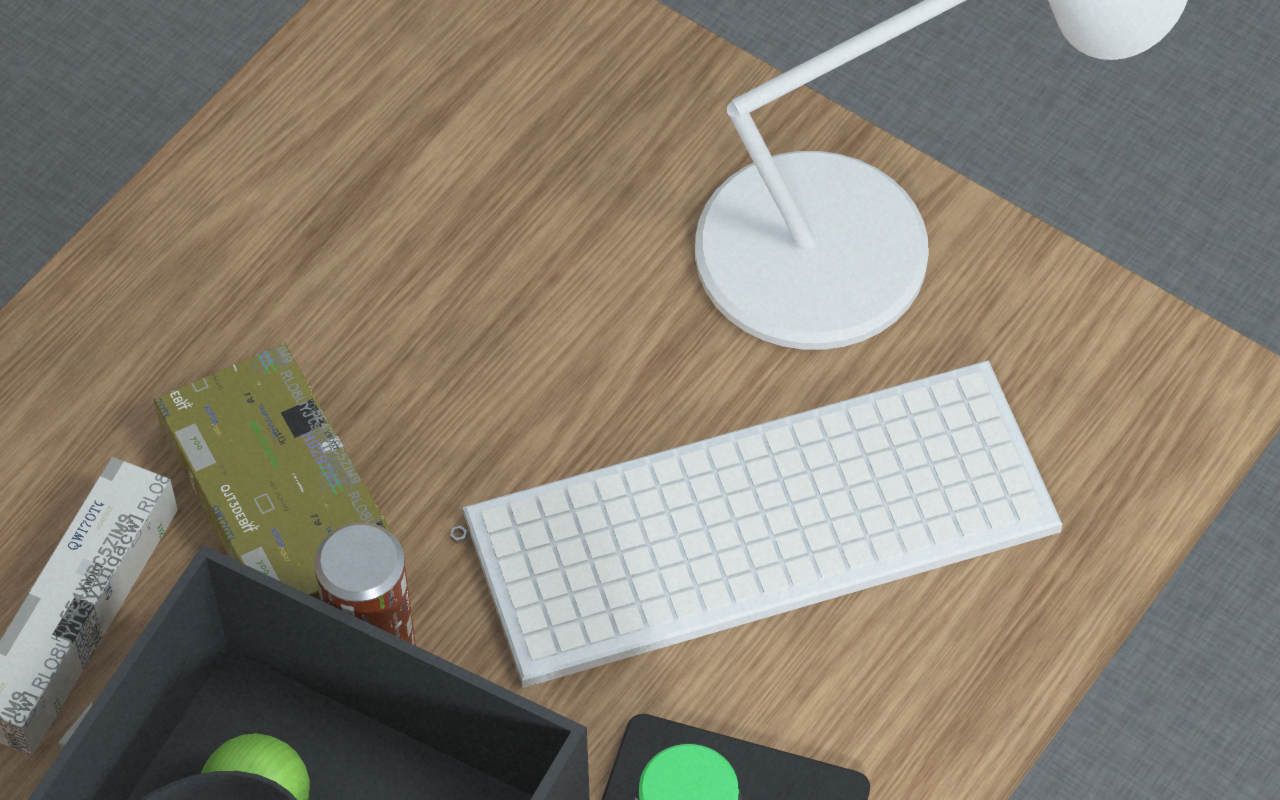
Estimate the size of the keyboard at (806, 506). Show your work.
Actual size ≈ 35.8 cm
Opposite edges: (492, 597), (1025, 443)
Size in the image = √((1025 - 492)² + (597 - 443)²) = 555 px
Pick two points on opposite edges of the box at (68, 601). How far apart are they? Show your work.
Actual size ≈ 5.4 cm
Opposite edges: (36, 582), (109, 625)
Size in the image = √((109 - 36)² + (625 - 582)²) = 85 px
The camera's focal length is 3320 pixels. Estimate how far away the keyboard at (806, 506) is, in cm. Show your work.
Distance = focal length × actual size / size in the image = 3320 × 35.8 / 555 = 214.2 cm
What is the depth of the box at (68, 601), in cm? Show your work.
Distance = focal length × actual size / size in the image = 3320 × 5.4 / 85 = 210.9 cm
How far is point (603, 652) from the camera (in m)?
2.058
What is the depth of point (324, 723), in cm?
204.5
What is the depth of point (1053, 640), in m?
2.076
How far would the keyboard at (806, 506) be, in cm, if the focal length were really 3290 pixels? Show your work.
Distance = focal length × actual size / size in the image = 3290 × 35.8 / 555 = 212.2 cm
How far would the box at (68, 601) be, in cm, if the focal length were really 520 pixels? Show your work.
Distance = focal length × actual size / size in the image = 520 × 5.4 / 85 = 33.0 cm
